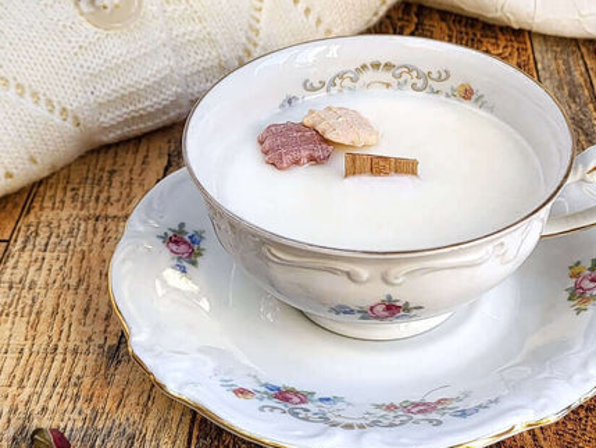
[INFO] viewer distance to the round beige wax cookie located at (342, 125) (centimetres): 40.6
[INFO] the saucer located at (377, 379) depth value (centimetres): 38.1
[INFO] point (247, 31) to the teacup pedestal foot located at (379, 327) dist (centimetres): 15.2
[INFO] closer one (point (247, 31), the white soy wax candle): white soy wax candle
